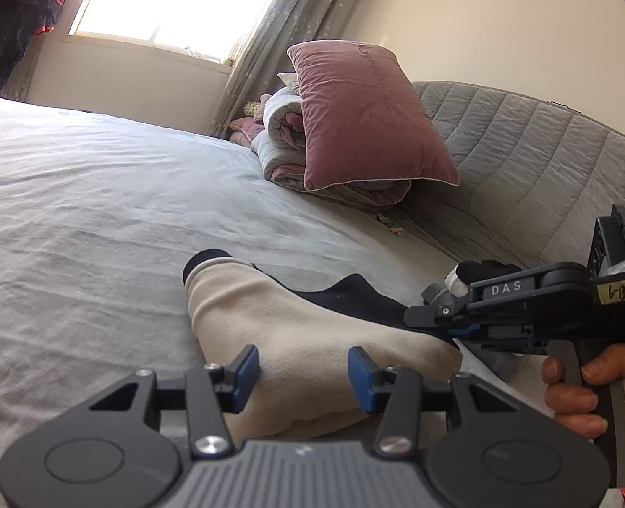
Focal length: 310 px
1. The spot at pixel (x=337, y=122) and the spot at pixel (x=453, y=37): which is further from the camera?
The spot at pixel (x=453, y=37)
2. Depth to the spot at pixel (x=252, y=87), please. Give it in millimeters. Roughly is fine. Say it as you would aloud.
Two thousand thirty-nine millimetres
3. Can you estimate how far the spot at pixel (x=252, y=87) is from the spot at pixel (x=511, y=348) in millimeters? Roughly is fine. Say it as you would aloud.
Two thousand three hundred eighteen millimetres
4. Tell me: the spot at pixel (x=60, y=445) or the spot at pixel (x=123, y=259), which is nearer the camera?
The spot at pixel (x=60, y=445)
